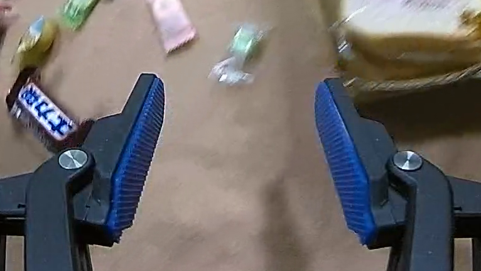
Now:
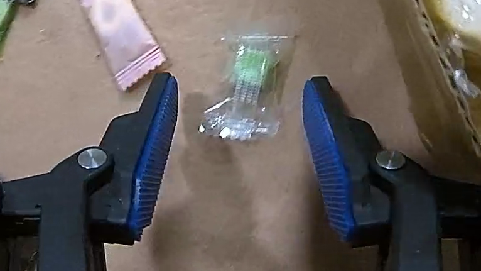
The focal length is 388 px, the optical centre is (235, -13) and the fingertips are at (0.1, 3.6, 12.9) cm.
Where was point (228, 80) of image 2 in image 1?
[229, 49]
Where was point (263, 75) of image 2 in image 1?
[248, 47]
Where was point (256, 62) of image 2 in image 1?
[246, 40]
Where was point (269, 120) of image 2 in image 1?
[250, 72]
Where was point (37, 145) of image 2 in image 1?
[101, 87]
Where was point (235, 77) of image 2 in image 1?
[233, 47]
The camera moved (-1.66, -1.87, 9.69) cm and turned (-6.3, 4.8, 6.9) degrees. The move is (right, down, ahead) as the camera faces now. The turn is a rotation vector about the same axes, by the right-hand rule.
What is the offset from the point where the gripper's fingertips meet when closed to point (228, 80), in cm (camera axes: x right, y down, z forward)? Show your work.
Match in image 1: (229, 49)
Lens distortion: small
With the camera's turn undone = (229, 49) rotated by (6.3, -4.8, -6.9) degrees = (202, 8)
Shift in y = 8 - 80 = -72 px
Pixels from centre = 8 - (-13) = 21 px
Depth = (focal length * move down - pixels from centre * move ahead) / shift = (388 * (-1.87) - 21 * 9.69) / (-72) = (-725.56 - 203.49) / (-72) = -929.05 / (-72) = 12.9 cm
Right of the camera = (x - centre x) * depth / focal length = (228 - 235) * 12.9 / 388 = -0.2 cm
Down from the camera = (y - centre y) * depth / focal length = (80 - (-13)) * 12.9 / 388 = 3.1 cm
From the fingertips = (right, down, depth) - fingertips = (-0.2, 3.1, 12.9) - (0.1, 3.6, 12.9) = (-0.3, -0.5, 0.0) cm
Between the fingers? yes
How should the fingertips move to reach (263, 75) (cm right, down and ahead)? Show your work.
Match in image 1: (248, 47)
Lens distortion: small
With the camera's turn undone = (248, 47) rotated by (6.3, -4.8, -6.9) degrees = (220, 4)
Shift in y = 4 - 75 = -71 px
Pixels from centre = 4 - (-13) = 17 px
Depth = (focal length * move down - pixels from centre * move ahead) / shift = (388 * (-1.87) - 17 * 9.69) / (-71) = (-725.56 - 164.73) / (-71) = -890.29 / (-71) = 12.5 cm
Right of the camera = (x - centre x) * depth / focal length = (263 - 235) * 12.5 / 388 = 0.9 cm
Down from the camera = (y - centre y) * depth / focal length = (75 - (-13)) * 12.5 / 388 = 2.8 cm
From the fingertips = (right, down, depth) - fingertips = (0.9, 2.8, 12.5) - (0.1, 3.6, 12.9) = (0.8, -0.8, -0.4) cm
Between the fingers? yes
